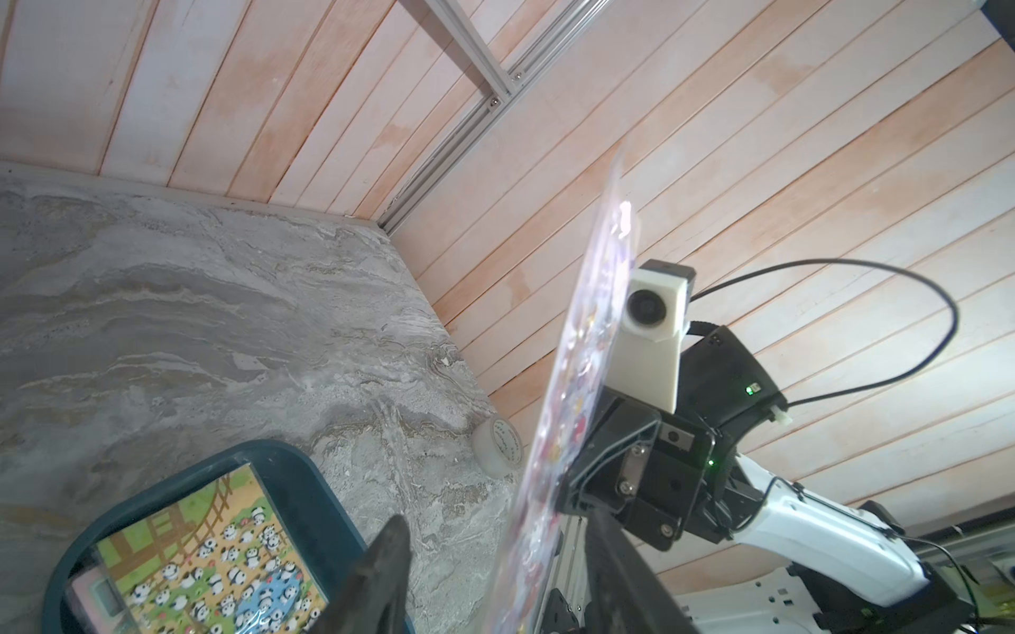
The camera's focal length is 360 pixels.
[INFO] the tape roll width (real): 3.6 in.
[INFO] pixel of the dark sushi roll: Dark sushi roll not found.
